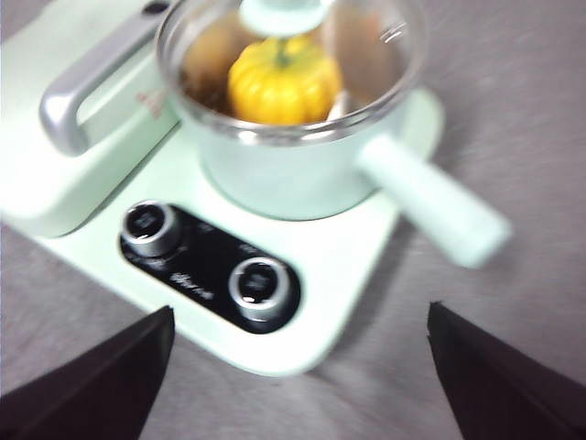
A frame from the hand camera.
Is the arm lined up on the yellow pumpkin at <278, 88>, give or take 0.03 meters? Write 1 for yes and 0 for no.
Answer: 0
Guess how far the yellow pumpkin at <278, 88> is from the lens.
Answer: About 0.281 meters.
